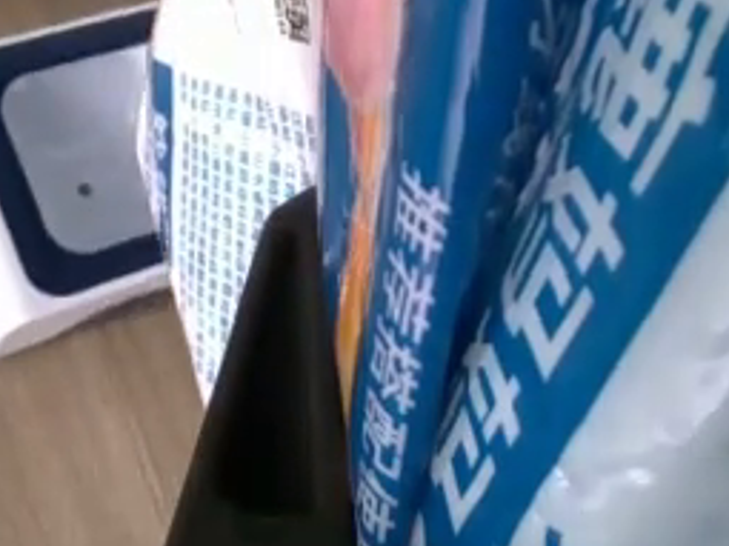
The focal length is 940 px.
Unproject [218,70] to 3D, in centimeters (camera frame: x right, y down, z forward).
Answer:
(-2.1, -2.9, 13.2)

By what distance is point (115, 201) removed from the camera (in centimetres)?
29.8

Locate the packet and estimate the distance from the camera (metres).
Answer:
(598, 261), 0.055 metres

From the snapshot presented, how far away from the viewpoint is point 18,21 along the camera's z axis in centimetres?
36.1

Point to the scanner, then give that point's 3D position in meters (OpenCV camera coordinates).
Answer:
[41,172], at (-0.103, -0.032, 0.289)

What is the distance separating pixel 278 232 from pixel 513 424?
5.2 cm

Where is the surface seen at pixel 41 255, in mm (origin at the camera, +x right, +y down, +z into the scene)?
(-101, -5, 284)

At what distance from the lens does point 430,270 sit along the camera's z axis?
0.208 feet

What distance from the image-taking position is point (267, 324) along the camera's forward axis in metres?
0.097

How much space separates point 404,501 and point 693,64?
0.124 feet

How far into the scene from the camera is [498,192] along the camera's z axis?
6.1 cm

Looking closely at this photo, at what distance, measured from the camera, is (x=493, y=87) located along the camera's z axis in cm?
5.8

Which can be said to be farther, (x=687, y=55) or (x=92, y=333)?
(x=92, y=333)

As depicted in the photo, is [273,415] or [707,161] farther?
[273,415]

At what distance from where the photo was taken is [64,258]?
28.8 centimetres

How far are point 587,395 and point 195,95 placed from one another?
9.6 cm

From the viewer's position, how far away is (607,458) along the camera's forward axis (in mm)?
58

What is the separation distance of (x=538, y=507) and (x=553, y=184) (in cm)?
2.1

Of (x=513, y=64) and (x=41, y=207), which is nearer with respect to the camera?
(x=513, y=64)
